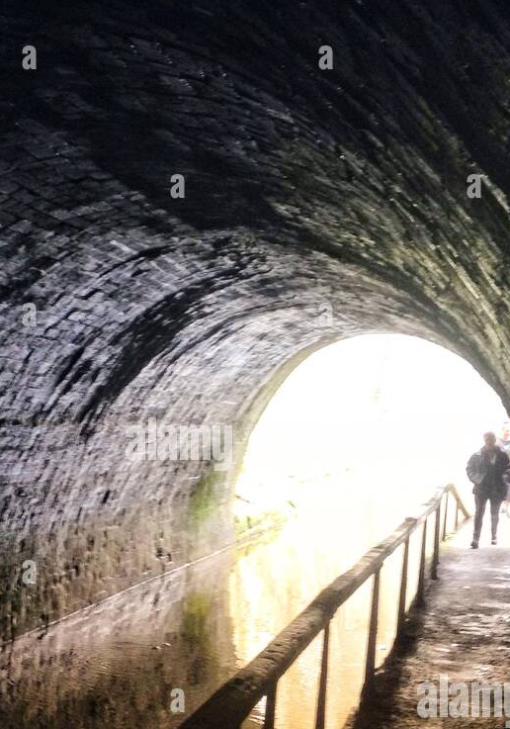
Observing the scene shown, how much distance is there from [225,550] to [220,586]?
3083mm

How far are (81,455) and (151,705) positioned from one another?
10.3 ft

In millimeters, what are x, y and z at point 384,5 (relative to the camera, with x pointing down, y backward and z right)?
(-981, -3079, 353)

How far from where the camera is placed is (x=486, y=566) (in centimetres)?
1231

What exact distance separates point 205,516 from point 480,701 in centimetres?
893

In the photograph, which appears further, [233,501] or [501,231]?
[233,501]

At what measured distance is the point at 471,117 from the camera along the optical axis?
317cm

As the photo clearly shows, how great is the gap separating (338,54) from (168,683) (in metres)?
6.16

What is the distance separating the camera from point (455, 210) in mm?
4150

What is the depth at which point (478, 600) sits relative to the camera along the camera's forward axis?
1002 cm

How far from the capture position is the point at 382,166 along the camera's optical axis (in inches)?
178

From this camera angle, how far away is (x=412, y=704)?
6532 mm

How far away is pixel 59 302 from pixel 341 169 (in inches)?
129

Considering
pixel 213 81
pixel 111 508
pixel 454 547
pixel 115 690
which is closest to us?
pixel 213 81

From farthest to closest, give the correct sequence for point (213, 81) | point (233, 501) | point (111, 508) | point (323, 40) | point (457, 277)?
point (233, 501), point (111, 508), point (457, 277), point (213, 81), point (323, 40)

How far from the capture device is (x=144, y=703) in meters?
7.85

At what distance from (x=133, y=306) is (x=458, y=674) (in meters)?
3.90

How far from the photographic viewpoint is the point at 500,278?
4388mm

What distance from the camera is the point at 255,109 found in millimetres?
4812

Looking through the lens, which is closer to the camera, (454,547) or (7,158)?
(7,158)

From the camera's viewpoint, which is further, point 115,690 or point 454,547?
point 454,547

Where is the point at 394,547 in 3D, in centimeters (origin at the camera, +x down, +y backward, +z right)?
(131, -752, 100)

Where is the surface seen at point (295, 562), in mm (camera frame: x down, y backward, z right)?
(2864, -15114, 586)
